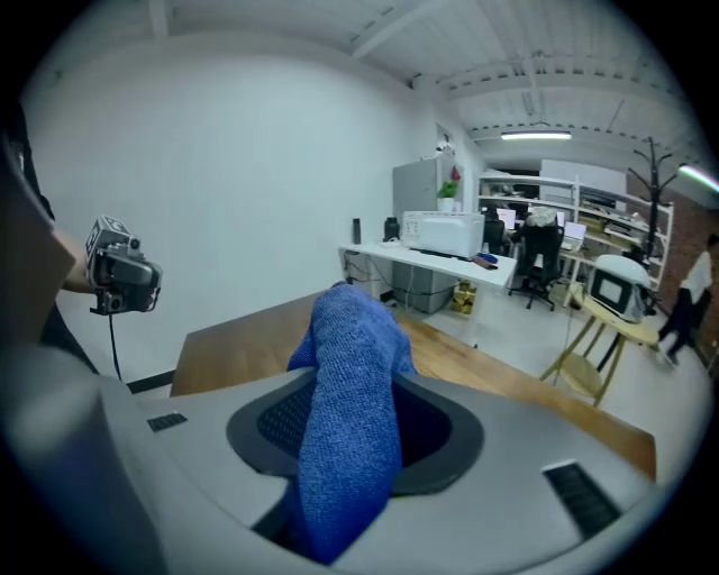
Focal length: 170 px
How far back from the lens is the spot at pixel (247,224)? Maybe 101.7 centimeters.
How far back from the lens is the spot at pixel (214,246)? Maybe 92.6 centimeters.
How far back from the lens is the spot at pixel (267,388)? Maybe 7.2 centimeters.
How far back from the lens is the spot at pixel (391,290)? Maybe 202.5 centimeters.
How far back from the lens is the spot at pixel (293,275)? Maybe 132.5 centimeters.
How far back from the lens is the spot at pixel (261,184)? Maybe 98.4 centimeters.
